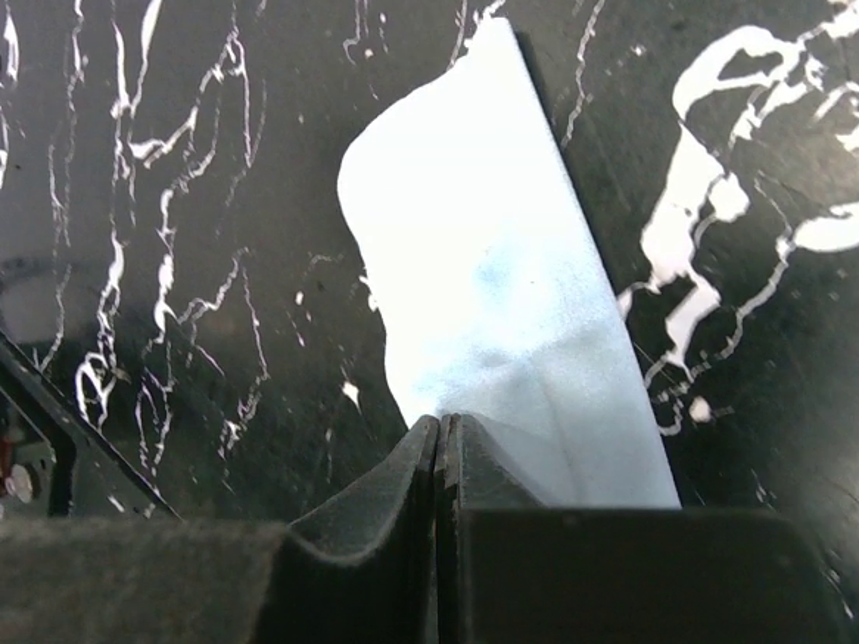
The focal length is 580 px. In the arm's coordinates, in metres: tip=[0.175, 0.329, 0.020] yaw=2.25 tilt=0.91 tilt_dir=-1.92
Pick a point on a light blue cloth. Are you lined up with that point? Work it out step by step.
Light blue cloth: at (489, 286)
Going straight down, the gripper lands at: (455, 419)
Error right in the image ≈ 0.013 m
Error up in the image ≈ 0.035 m
Image right, in the arm's axes = (cos(yaw), sin(yaw)) = (cos(2.25), sin(2.25)) = (-0.628, 0.778)
Image up, in the arm's axes = (-sin(yaw), cos(yaw)) = (-0.778, -0.628)
Move = error right × image right + error up × image up = 0.013 × (-0.628, 0.778) + 0.035 × (-0.778, -0.628) = (-0.035, -0.012) m
Goal = tip + move = (0.175, 0.329) + (-0.035, -0.012) = (0.140, 0.317) m
Distance to move = √((-0.035)² + (-0.012)²) = 0.037 m
Lined up (within 0.02 m)? 0.037 ≥ 0.02, so no
